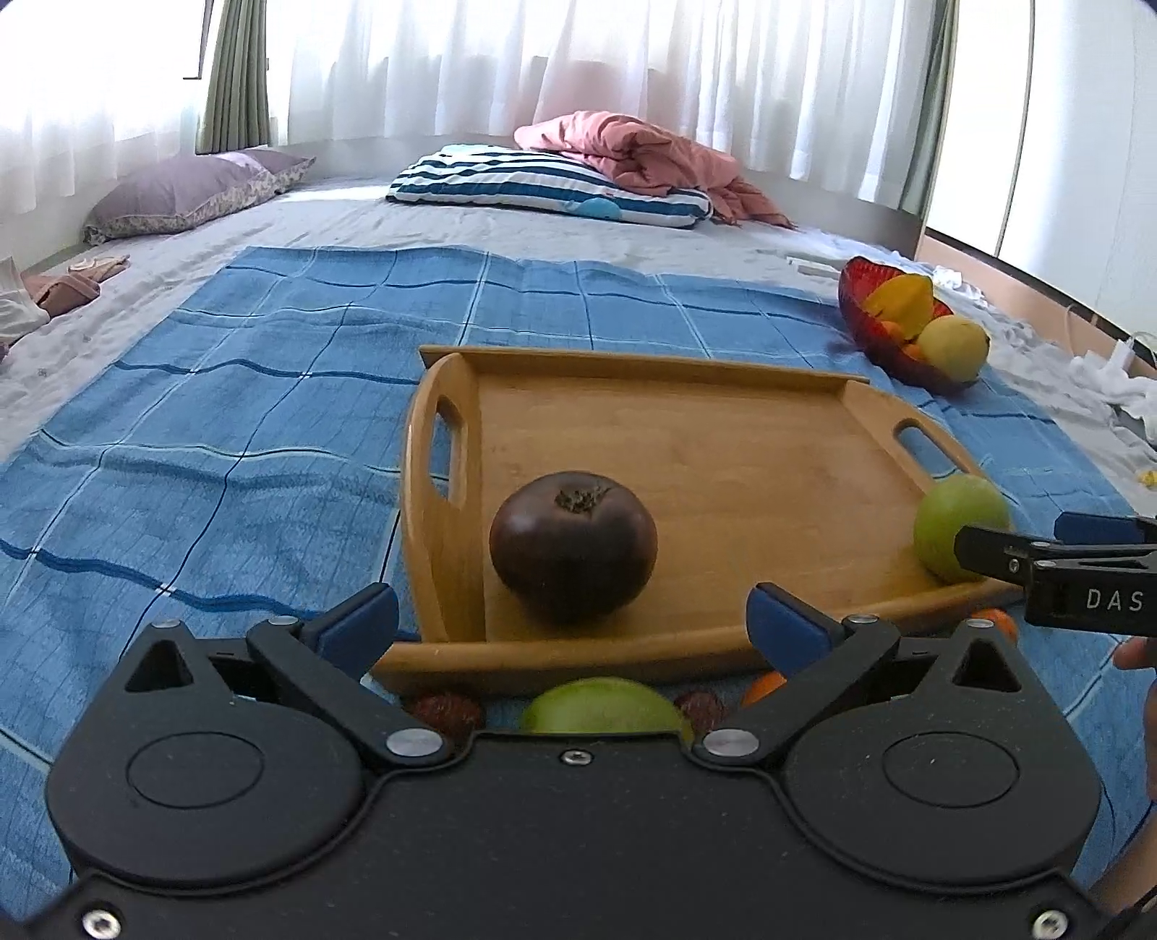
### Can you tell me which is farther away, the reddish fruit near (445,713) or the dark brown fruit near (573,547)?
dark brown fruit

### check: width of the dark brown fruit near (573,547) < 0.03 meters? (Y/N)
N.

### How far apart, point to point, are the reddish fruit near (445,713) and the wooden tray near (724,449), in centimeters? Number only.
23.9

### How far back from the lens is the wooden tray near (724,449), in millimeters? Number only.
334

